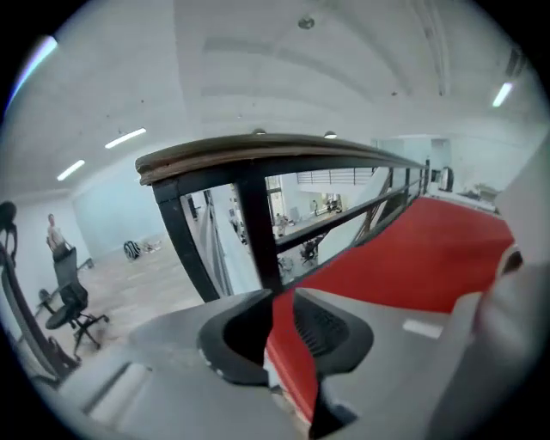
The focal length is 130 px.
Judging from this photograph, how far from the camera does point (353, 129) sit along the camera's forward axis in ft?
14.502

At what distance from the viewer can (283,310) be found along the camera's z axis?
0.189 meters

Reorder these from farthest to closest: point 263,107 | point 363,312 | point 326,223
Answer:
point 263,107, point 326,223, point 363,312

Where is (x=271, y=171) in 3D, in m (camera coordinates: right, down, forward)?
(-0.014, -0.106, 0.248)

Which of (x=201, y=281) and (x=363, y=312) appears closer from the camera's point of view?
(x=363, y=312)

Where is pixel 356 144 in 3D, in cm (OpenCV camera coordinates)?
(24.5, -25.3, 33.8)

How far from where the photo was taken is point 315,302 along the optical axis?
8.3 cm

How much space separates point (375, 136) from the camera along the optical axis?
3943 millimetres

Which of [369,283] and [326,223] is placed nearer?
[369,283]

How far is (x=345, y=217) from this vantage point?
0.440 meters

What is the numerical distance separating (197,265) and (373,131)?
6.624 m

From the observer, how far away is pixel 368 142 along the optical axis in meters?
4.300

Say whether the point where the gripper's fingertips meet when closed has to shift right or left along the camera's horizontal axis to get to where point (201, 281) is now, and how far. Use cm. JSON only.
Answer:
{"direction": "left", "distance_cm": 18.1}

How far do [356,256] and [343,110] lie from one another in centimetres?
669.8

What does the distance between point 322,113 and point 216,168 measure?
635.6cm

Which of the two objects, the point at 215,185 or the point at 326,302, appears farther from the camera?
the point at 215,185

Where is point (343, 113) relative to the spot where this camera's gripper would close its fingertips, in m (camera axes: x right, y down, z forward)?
(2.764, -4.820, 4.125)

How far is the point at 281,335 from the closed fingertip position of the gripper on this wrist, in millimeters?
110

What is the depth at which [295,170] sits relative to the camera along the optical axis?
0.275 meters

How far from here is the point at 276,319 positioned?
0.175 m

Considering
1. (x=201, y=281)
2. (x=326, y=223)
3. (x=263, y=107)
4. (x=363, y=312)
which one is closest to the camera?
(x=363, y=312)

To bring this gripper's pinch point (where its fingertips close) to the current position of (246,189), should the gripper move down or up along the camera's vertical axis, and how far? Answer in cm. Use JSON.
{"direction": "up", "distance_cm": 11.9}

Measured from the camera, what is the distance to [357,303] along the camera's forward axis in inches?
2.74

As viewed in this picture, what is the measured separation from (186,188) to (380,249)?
435 mm

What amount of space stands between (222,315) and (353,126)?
22.536 ft

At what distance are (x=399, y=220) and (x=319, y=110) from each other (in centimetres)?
593.7

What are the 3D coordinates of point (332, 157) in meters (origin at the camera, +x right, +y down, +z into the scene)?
(0.142, -0.178, 0.309)
